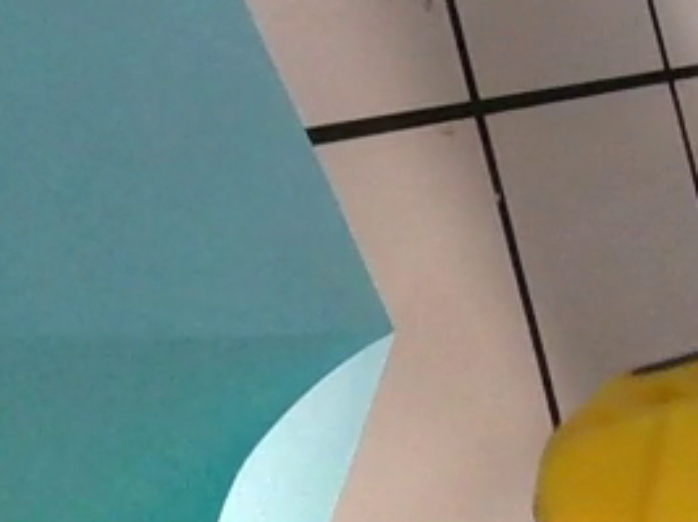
closer one (the spot at pixel (515, 174), the spot at pixel (397, 457)): spot at pixel (397, 457)
the spot at pixel (497, 119) distance from lens (cm): 26.3
the spot at pixel (652, 35) z distance from camera (cm): 32.9
